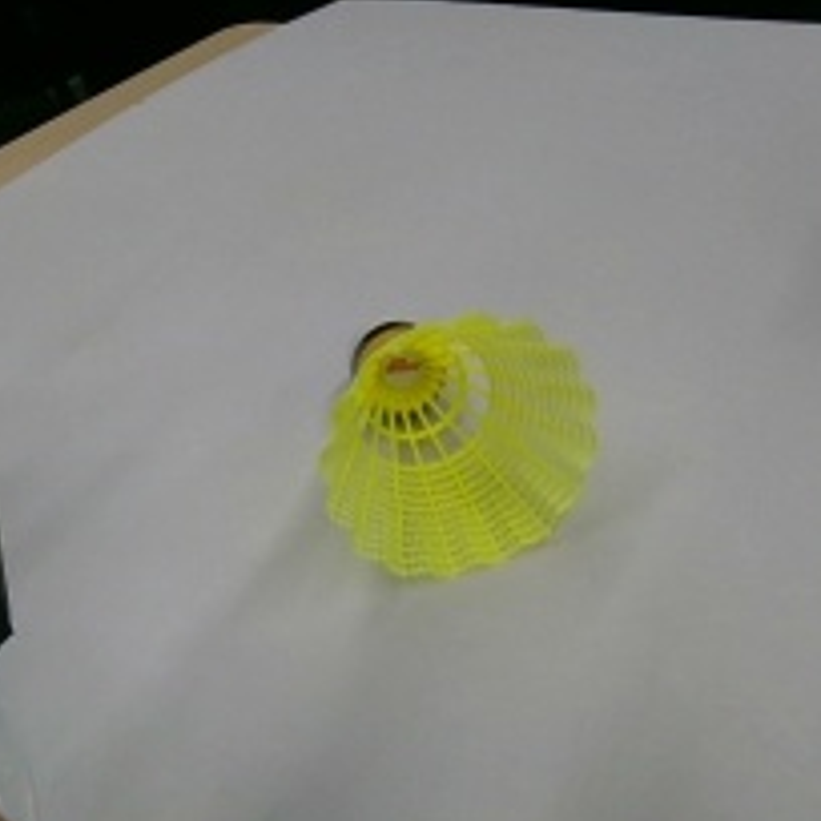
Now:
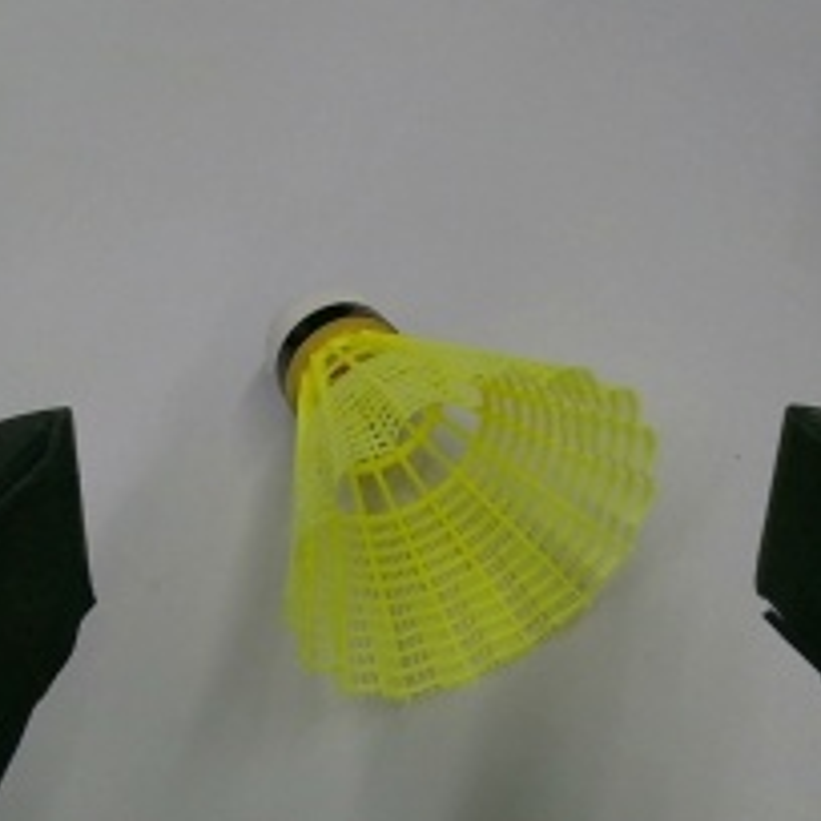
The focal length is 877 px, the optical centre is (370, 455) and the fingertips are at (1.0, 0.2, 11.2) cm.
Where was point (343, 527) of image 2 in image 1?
[377, 464]
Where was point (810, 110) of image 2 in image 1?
[800, 242]
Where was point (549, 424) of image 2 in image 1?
[532, 400]
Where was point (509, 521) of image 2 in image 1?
[500, 476]
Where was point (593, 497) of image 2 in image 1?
[558, 452]
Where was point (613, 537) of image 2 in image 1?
[570, 482]
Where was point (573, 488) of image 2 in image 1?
[546, 449]
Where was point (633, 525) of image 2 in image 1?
[584, 471]
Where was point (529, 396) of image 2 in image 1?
[518, 378]
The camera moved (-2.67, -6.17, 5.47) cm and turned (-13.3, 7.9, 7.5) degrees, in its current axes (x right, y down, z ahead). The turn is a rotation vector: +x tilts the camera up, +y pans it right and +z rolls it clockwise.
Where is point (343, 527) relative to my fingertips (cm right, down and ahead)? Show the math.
Match in image 1: (377, 464)
Lens distortion: small
With the camera's turn undone = (377, 464) rotated by (13.3, -7.9, -7.5) degrees = (241, 264)
Disparity in y = 264 - 527 = -263 px
Pixels from centre = 264 - 455 = -191 px
Depth = (focal length · move down - pixels from centre · move ahead) / disparity = (877 · (-6.17) - (-191) · 5.47) / (-263) = (-5411.09 - (-1044.77)) / (-263) = -4366.32 / (-263) = 16.6 cm
Right of the camera = (x - centre x) · depth / focal length = (343 - 370) · 16.6 / 877 = -0.5 cm
Down from the camera = (y - centre y) · depth / focal length = (527 - 455) · 16.6 / 877 = 1.4 cm
From the fingertips = (right, down, depth) - fingertips = (-0.5, 1.4, 16.6) - (1.0, 0.2, 11.2) = (-1.5, 1.2, 5.4) cm
Between the fingers? no
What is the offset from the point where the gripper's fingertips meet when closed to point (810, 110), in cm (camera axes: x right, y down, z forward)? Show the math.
Match in image 1: (800, 242)
Lens distortion: small
With the camera's turn undone = (800, 242) rotated by (13.3, -7.9, -7.5) degrees = (645, -22)
Disparity in x = 645 - 810 = -165 px
Pixels from centre = 645 - 370 = 275 px
Depth = (focal length · move right - pixels from centre · move ahead) / disparity = (877 · (-2.67) - 275 · 5.47) / (-165) = (-2341.59 - 1504.25) / (-165) = -3845.84 / (-165) = 23.3 cm
Right of the camera ≈ 11.8 cm
Down from the camera ≈ -9.3 cm
From the fingertips = (right, down, depth) - fingertips = (11.8, -9.3, 23.3) - (1.0, 0.2, 11.2) = (10.8, -9.5, 12.1) cm
Between the fingers? no
